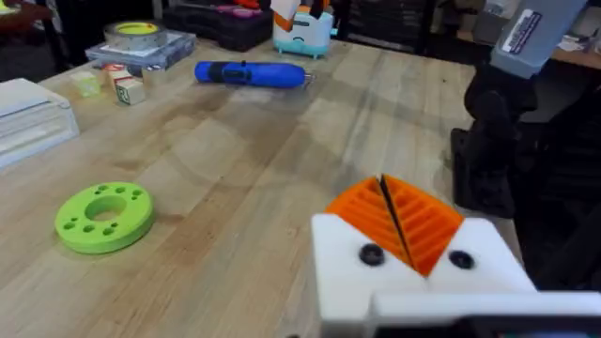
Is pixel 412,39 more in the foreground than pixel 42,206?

no

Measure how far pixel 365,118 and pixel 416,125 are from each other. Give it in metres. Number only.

0.09

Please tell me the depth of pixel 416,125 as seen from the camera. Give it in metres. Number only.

0.59

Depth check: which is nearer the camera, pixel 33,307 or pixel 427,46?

pixel 33,307

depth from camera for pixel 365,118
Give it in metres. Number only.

0.59

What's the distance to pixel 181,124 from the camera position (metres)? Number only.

0.52

